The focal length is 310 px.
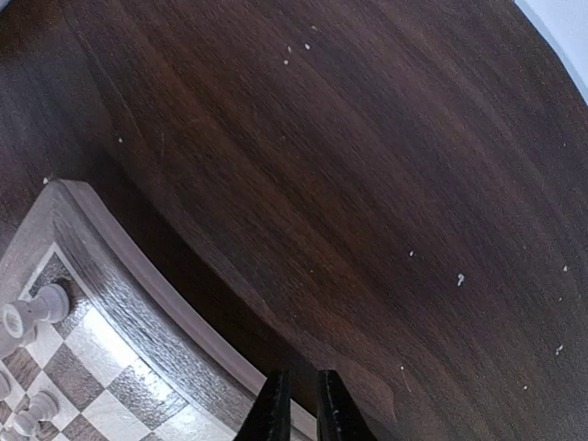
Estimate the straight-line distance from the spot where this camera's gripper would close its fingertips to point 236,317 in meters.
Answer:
0.055

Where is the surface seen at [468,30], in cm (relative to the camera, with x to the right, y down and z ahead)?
(9.6, -10.6, 13.6)

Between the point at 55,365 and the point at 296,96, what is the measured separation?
0.176 meters

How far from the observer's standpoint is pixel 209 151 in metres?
0.133

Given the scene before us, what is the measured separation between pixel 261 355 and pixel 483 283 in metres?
0.119

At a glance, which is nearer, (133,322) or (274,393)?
(274,393)

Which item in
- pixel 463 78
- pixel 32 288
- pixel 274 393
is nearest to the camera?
pixel 274 393

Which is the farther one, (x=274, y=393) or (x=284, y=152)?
(x=284, y=152)

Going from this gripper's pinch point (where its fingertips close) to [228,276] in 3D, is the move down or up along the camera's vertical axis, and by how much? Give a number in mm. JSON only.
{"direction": "up", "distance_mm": 29}

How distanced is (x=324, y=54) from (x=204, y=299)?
0.127 metres

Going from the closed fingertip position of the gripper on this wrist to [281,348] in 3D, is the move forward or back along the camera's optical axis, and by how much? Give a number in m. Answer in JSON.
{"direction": "forward", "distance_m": 0.047}

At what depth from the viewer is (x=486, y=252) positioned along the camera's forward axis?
141mm

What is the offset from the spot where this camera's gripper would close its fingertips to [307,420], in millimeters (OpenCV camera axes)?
(3, 45, 40)

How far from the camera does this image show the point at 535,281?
5.67 inches

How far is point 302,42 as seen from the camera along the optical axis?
0.133 meters

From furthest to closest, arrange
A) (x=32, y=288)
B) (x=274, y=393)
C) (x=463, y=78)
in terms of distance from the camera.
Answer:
(x=463, y=78), (x=32, y=288), (x=274, y=393)

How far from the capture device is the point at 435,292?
141 mm

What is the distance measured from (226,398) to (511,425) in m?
0.196

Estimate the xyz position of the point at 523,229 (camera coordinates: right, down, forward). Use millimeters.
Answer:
(124, 6, 142)

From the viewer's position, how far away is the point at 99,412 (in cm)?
11.1

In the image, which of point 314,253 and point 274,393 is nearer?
point 274,393

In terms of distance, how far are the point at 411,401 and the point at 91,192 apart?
0.196m

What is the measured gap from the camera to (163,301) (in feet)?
0.382

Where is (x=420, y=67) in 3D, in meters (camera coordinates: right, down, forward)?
(0.061, -0.075, 0.136)

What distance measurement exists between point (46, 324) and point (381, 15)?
22.7 cm

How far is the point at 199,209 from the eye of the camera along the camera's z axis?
5.29 inches

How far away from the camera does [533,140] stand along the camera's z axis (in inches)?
5.53
